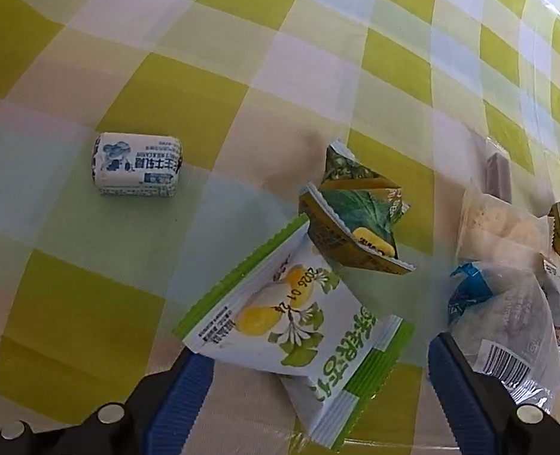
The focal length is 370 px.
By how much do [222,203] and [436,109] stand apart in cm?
16.6

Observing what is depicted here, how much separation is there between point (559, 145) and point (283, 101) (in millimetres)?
300

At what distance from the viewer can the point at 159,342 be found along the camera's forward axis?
0.120 meters

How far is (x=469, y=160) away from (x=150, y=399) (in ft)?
0.738

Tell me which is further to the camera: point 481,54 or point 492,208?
point 481,54

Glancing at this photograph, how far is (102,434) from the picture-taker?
0.067 metres

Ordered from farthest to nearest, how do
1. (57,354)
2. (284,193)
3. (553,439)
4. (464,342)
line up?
(284,193), (464,342), (57,354), (553,439)

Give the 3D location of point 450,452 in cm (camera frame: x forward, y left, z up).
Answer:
(13.5, -7.7, -10.5)

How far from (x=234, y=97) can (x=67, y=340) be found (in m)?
0.130

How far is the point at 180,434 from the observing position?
0.083m

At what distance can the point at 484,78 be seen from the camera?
0.271 m

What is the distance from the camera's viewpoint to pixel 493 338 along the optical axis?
12.1 centimetres

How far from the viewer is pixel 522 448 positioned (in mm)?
56

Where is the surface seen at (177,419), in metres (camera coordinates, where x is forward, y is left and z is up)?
(0.083, 0.028, -0.048)

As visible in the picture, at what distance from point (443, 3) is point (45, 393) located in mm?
401

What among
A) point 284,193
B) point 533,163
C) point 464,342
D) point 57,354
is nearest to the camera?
point 57,354

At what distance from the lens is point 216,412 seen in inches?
4.60

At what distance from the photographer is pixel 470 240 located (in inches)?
6.60

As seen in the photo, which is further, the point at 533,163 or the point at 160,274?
the point at 533,163

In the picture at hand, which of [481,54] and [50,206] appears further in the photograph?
[481,54]

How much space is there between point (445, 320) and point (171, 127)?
0.156 metres

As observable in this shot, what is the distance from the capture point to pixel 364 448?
0.414 feet

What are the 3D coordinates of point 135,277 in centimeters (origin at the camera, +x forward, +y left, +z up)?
(12.6, 5.3, -1.7)
